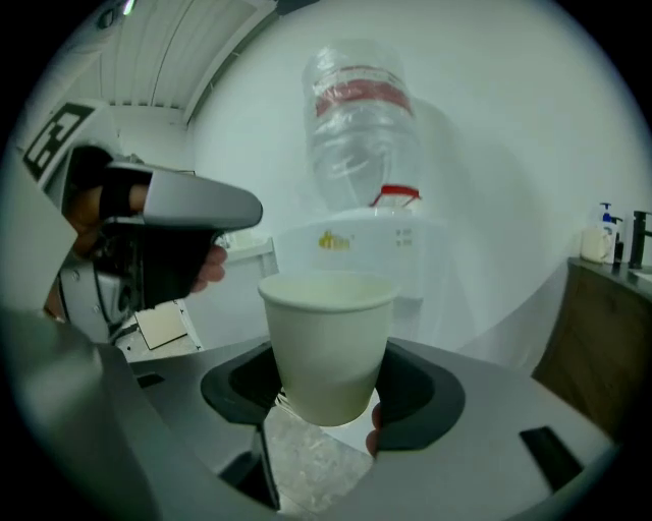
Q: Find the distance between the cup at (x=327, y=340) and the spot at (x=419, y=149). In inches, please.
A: 13.2 in
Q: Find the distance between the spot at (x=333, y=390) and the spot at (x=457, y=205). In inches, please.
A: 18.0 in
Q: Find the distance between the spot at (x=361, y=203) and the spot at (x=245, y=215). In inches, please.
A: 8.3 in
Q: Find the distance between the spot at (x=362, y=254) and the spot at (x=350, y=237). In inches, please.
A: 1.1 in
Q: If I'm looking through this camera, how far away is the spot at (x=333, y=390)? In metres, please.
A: 0.061 m
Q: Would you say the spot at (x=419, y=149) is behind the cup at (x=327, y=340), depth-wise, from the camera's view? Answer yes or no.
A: Yes
